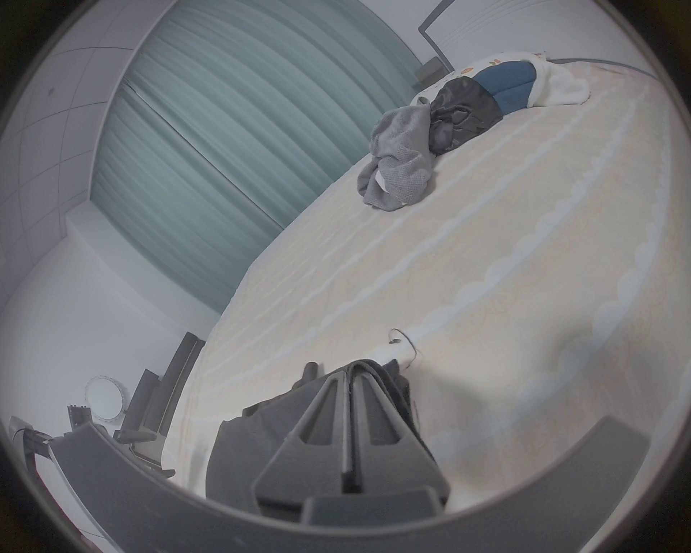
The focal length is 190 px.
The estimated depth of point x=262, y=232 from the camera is 1580 millimetres.
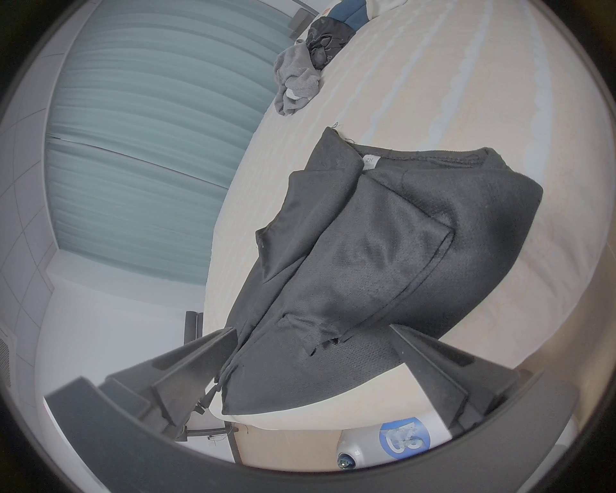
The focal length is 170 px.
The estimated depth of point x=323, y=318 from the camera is 124 millimetres.
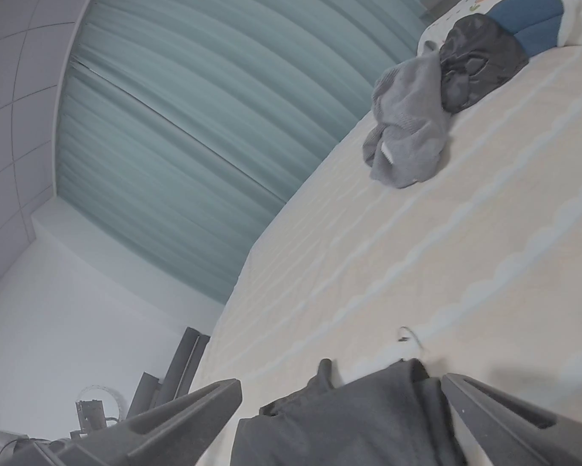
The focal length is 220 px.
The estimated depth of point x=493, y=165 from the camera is 156 millimetres.
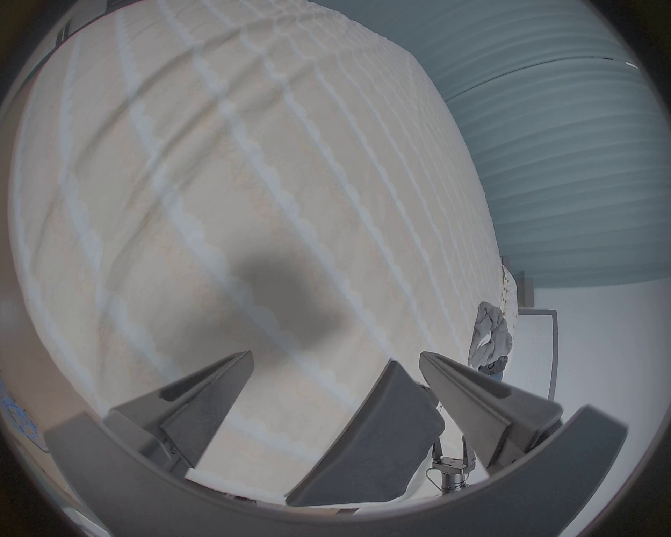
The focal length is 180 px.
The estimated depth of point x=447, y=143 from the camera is 462 millimetres.
